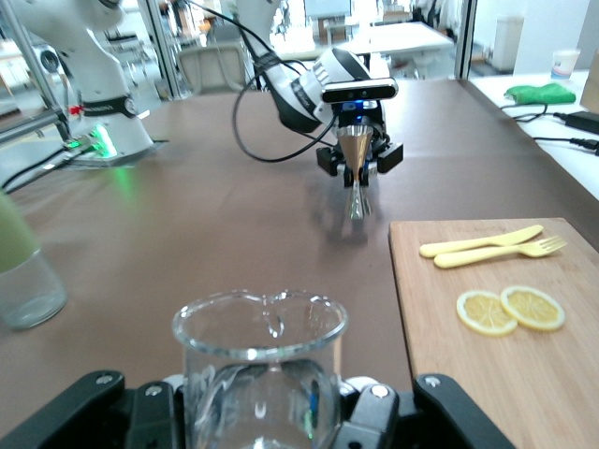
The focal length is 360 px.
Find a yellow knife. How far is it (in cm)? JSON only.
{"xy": [479, 242], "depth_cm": 46.0}
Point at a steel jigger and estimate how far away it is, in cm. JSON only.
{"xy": [356, 173], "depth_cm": 50.4}
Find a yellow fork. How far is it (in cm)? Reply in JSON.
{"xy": [501, 253], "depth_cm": 43.4}
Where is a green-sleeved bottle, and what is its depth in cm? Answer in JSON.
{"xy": [23, 270], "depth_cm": 41.9}
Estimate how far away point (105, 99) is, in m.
0.866
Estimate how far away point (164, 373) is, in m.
0.367
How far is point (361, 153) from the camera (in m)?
0.484
